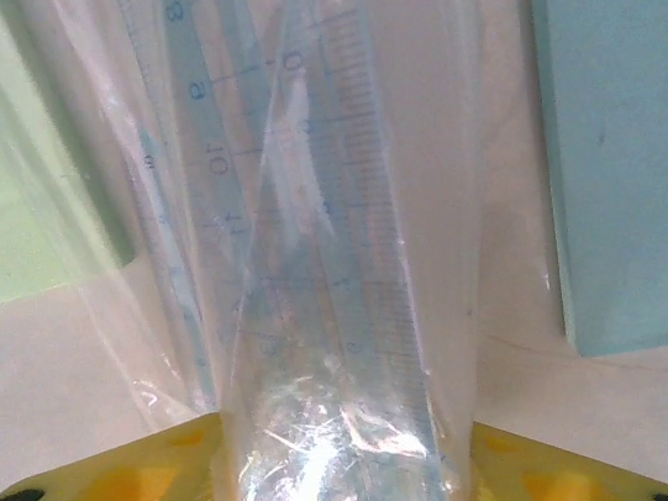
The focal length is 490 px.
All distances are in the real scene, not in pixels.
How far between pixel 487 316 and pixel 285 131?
0.162 feet

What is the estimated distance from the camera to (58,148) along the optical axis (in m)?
0.088

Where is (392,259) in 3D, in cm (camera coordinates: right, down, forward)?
(1.0, 0.2, 8.2)

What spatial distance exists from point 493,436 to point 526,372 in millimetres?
18

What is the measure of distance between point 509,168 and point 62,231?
3.26 inches

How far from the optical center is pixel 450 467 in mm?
83

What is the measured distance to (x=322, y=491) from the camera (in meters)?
0.093

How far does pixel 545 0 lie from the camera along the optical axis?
0.234ft

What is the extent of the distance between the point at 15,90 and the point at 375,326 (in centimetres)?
7.5

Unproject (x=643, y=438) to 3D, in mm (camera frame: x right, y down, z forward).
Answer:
(63, 38, 95)

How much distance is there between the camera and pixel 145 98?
0.276 feet

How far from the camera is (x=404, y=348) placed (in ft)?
0.275

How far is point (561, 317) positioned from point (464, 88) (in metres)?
0.045

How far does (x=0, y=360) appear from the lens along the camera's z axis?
0.346 ft

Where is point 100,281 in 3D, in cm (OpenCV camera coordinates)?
(-4.6, 0.6, 9.6)

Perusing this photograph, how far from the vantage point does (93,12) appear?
3.15 inches

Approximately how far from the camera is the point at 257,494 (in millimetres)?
96
